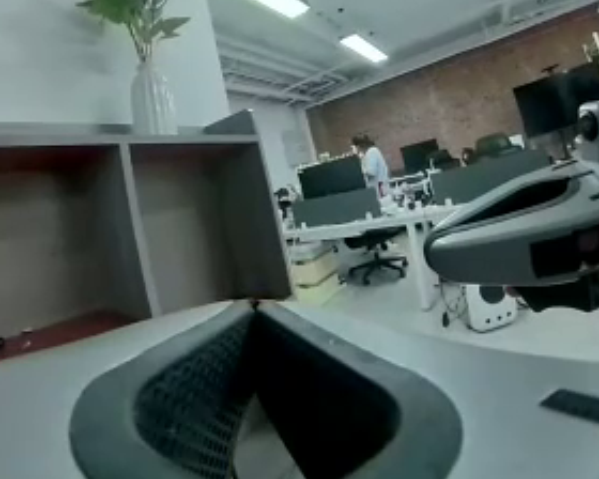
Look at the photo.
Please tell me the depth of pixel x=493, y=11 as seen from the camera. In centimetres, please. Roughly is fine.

404 cm

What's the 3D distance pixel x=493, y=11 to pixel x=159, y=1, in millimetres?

5948 mm

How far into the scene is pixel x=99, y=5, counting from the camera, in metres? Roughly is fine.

0.31 m

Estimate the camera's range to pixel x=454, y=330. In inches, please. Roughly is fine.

92 in

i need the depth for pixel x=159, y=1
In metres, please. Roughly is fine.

0.37 m

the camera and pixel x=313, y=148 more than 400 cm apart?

yes

